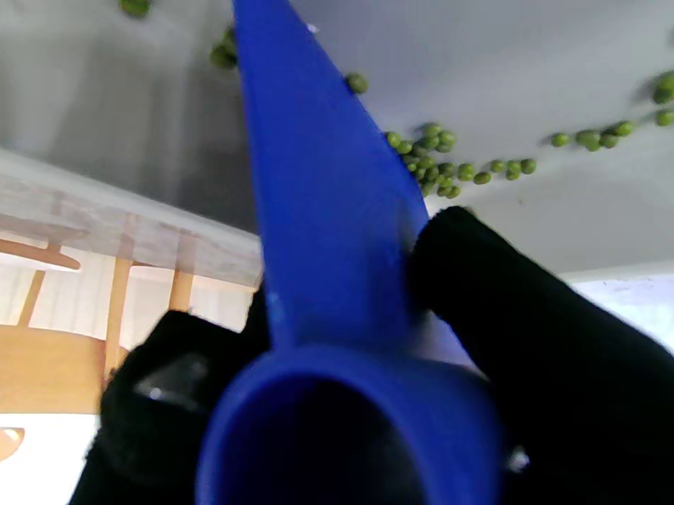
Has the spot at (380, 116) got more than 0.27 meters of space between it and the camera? No
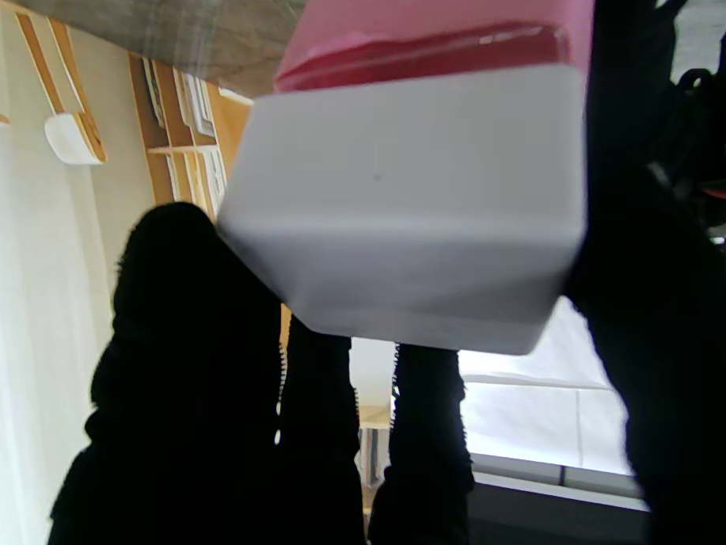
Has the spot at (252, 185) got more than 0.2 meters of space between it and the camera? No
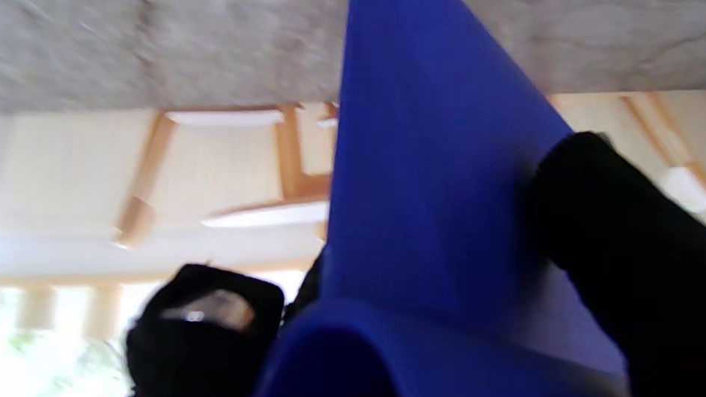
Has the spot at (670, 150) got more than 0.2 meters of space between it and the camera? Yes
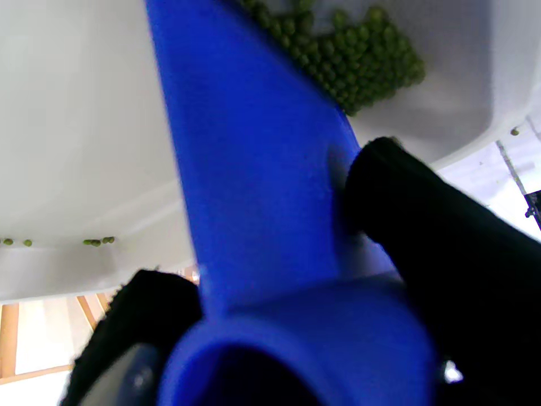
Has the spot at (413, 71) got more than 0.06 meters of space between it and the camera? Yes
